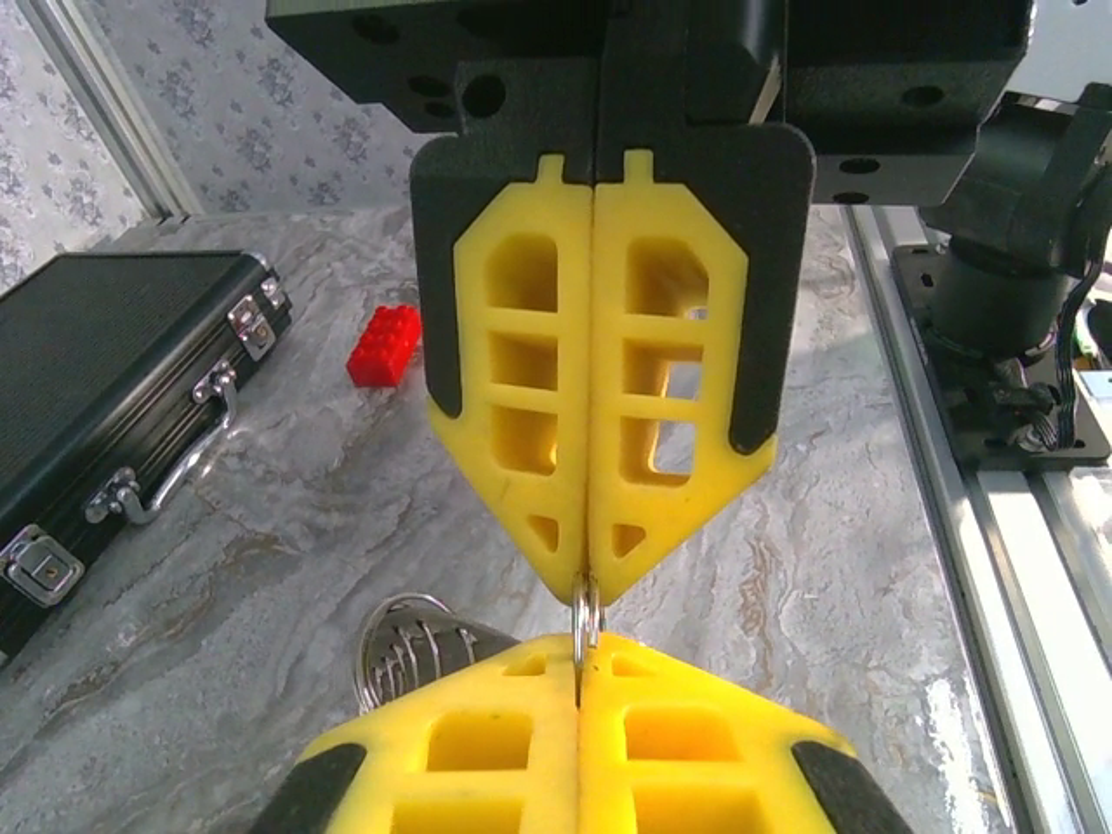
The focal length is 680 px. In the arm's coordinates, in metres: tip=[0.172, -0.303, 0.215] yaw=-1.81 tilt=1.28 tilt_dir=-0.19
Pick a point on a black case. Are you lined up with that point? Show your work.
Black case: pixel (106, 400)
Where the gripper would land, going straight down: below the picture
Offset right in the picture ≈ -0.287 m
Offset up in the picture ≈ 0.241 m
Picture right, in the arm's axes = (cos(yaw), sin(yaw)) = (cos(-1.81), sin(-1.81)) = (-0.237, -0.972)
Picture up, in the arm's axes = (-sin(yaw), cos(yaw)) = (0.972, -0.237)
Move = offset right × picture right + offset up × picture up = -0.287 × (-0.237, -0.972) + 0.241 × (0.972, -0.237) = (0.302, 0.222) m
New position = tip + move = (0.172, -0.303) + (0.302, 0.222) = (0.474, -0.081) m
Distance to move = √(0.302² + 0.222²) = 0.375 m
Lined up (within 0.02 m)? 0.375 ≥ 0.02, so no
